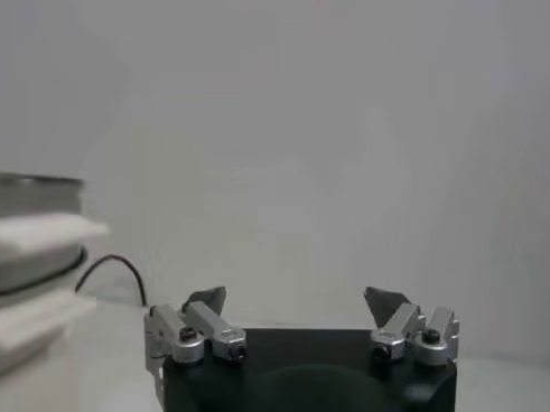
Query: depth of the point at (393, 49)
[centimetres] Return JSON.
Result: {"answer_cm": 50.1}
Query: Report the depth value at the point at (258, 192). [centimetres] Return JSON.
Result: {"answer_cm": 56.3}
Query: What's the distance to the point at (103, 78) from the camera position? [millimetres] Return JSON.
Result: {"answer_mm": 609}
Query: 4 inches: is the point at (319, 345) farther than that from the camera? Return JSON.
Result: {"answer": true}
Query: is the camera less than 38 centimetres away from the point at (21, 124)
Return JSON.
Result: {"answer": false}
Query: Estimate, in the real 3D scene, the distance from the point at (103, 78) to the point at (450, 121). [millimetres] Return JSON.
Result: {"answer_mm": 545}
